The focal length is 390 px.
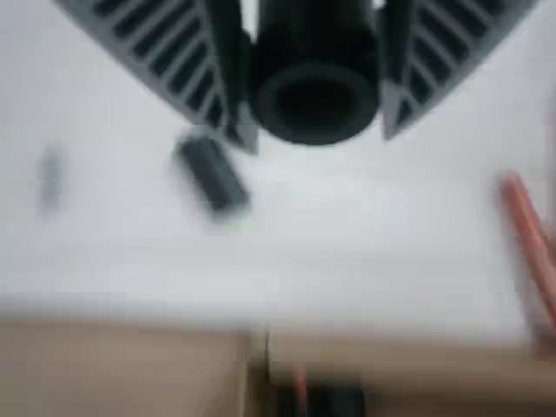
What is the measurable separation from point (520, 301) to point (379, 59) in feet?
0.789

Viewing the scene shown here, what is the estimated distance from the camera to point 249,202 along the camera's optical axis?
0.308 meters

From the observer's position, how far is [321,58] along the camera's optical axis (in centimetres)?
8.3

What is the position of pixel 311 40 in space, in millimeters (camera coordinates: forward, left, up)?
(83, -5, 36)

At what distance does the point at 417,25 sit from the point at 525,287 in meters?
0.249

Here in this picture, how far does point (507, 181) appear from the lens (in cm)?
27.0

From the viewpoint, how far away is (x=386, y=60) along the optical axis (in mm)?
88

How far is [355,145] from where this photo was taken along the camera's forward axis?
0.296 metres

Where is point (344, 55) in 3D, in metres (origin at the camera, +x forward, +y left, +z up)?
(0.084, -0.012, 0.033)

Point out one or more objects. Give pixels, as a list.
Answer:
- black sleeve (317, 99)
- loose sleeve (213, 182)

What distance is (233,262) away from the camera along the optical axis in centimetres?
30.8

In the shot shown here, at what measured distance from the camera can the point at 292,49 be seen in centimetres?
8.4

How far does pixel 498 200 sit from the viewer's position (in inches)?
10.74
